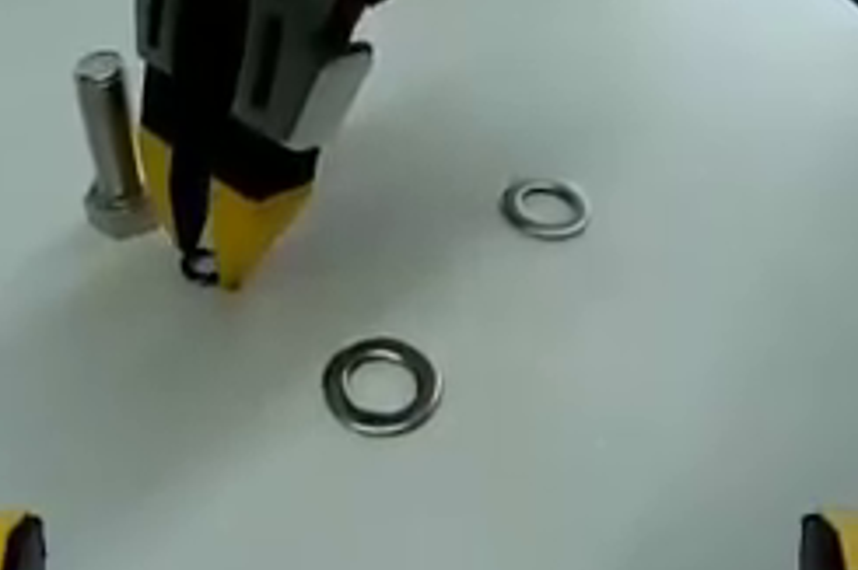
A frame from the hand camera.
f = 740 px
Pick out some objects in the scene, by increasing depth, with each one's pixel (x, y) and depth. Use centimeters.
1. metal washer: [429, 386]; 22.4 cm
2. silver metal bolt: [117, 204]; 26.2 cm
3. metal washer: [516, 204]; 29.6 cm

